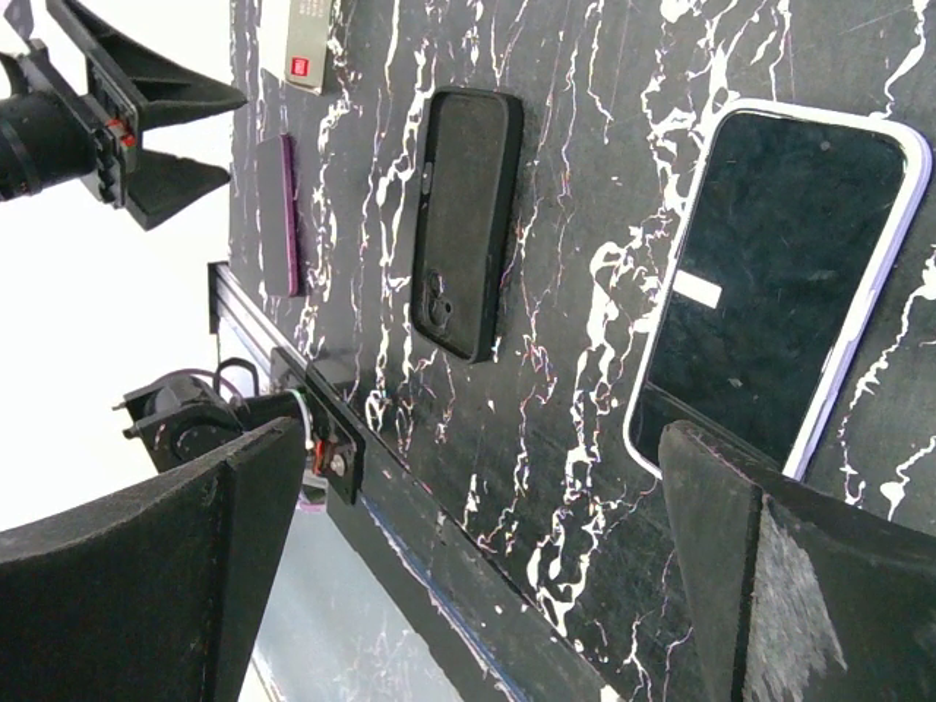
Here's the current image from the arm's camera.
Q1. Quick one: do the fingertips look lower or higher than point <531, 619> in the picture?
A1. Higher.

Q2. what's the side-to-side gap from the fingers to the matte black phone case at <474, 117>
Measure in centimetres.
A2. Left by 1.0 centimetres.

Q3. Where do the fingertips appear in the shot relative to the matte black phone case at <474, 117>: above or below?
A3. Below.

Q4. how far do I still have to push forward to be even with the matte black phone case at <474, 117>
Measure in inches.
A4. 9.7 inches.

